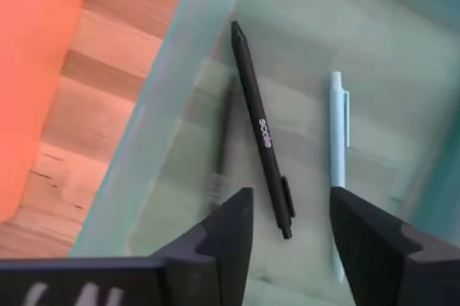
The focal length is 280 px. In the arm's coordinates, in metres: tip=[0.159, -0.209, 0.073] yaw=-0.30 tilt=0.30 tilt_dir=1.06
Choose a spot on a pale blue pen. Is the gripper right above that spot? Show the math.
Pale blue pen: at (338, 142)
Where the gripper would land: (276, 171)
Error right in the picture ≈ 0.041 m
Error up in the picture ≈ 0.019 m
Picture right, in the arm's axes = (cos(yaw), sin(yaw)) = (cos(-0.30), sin(-0.30)) = (0.955, -0.296)
Picture up, in the arm's axes = (-sin(yaw), cos(yaw)) = (0.296, 0.955)
Move = error right × picture right + error up × picture up = 0.041 × (0.955, -0.296) + 0.019 × (0.296, 0.955) = (0.045, 0.006) m
Target = tip + move = (0.159, -0.209) + (0.045, 0.006) = (0.204, -0.203) m
Distance to move = √(0.045² + 0.006²) = 0.045 m
Lined up (within 0.02 m)? 0.045 ≥ 0.02, so no
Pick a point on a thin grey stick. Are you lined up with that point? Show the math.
Thin grey stick: at (220, 163)
Where the gripper would land: (276, 171)
Error right in the picture ≈ -0.038 m
Error up in the picture ≈ 0.005 m
Picture right, in the arm's axes = (cos(yaw), sin(yaw)) = (cos(-0.30), sin(-0.30)) = (0.955, -0.296)
Picture up, in the arm's axes = (-sin(yaw), cos(yaw)) = (0.296, 0.955)
Move = error right × picture right + error up × picture up = -0.038 × (0.955, -0.296) + 0.005 × (0.296, 0.955) = (-0.035, 0.016) m
Target = tip + move = (0.159, -0.209) + (-0.035, 0.016) = (0.124, -0.193) m
Distance to move = √((-0.035)² + 0.016²) = 0.038 m
Lined up (within 0.02 m)? 0.038 ≥ 0.02, so no
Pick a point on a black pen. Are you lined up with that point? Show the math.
Black pen: at (263, 132)
Where the gripper would land: (276, 171)
Error right in the picture ≈ -0.009 m
Error up in the picture ≈ 0.025 m
Picture right, in the arm's axes = (cos(yaw), sin(yaw)) = (cos(-0.30), sin(-0.30)) = (0.955, -0.296)
Picture up, in the arm's axes = (-sin(yaw), cos(yaw)) = (0.296, 0.955)
Move = error right × picture right + error up × picture up = -0.009 × (0.955, -0.296) + 0.025 × (0.296, 0.955) = (-0.001, 0.027) m
Target = tip + move = (0.159, -0.209) + (-0.001, 0.027) = (0.158, -0.182) m
Distance to move = √((-0.001)² + 0.027²) = 0.027 m
Lined up (within 0.02 m)? 0.027 ≥ 0.02, so no
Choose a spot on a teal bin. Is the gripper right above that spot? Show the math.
Teal bin: at (173, 107)
Where the gripper would land: (276, 171)
Error right in the picture ≈ -0.068 m
Error up in the picture ≈ 0.042 m
Picture right, in the arm's axes = (cos(yaw), sin(yaw)) = (cos(-0.30), sin(-0.30)) = (0.955, -0.296)
Picture up, in the arm's axes = (-sin(yaw), cos(yaw)) = (0.296, 0.955)
Move = error right × picture right + error up × picture up = -0.068 × (0.955, -0.296) + 0.042 × (0.296, 0.955) = (-0.053, 0.060) m
Target = tip + move = (0.159, -0.209) + (-0.053, 0.060) = (0.106, -0.149) m
Distance to move = √((-0.053)² + 0.060²) = 0.080 m
Lined up (within 0.02 m)? 0.080 ≥ 0.02, so no
